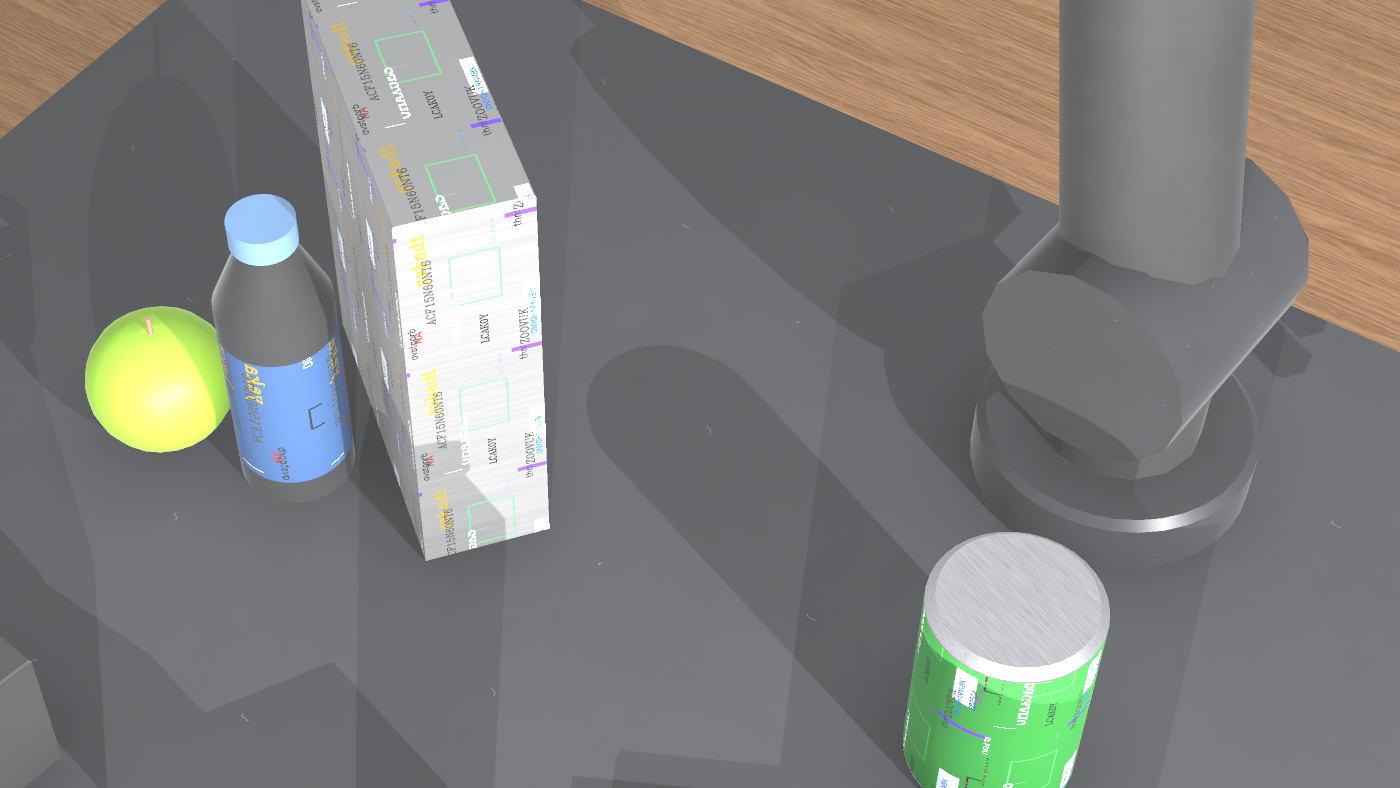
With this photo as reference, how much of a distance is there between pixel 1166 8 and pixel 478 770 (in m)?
0.425

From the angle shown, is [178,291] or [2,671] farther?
[178,291]

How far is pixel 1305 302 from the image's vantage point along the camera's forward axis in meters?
2.539

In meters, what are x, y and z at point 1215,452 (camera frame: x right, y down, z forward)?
(0.236, 0.027, 1.125)

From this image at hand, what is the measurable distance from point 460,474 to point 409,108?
6.76 inches

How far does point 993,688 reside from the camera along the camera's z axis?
3.150ft

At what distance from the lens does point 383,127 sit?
0.994 meters

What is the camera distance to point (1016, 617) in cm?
96.9

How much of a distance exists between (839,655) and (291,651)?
0.242 meters

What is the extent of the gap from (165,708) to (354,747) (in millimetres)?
85

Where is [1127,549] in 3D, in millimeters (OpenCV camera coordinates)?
(193, 70, 1108)

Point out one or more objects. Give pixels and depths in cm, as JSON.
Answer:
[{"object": "box", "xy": [434, 265], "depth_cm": 97.9}]

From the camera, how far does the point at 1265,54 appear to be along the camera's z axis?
2.793 metres

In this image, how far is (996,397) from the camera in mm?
1144

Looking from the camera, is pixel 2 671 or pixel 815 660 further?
pixel 815 660

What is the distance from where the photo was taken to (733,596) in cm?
110.9

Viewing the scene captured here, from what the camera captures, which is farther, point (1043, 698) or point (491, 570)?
point (491, 570)

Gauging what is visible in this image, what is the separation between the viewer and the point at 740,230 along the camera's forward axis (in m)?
1.262
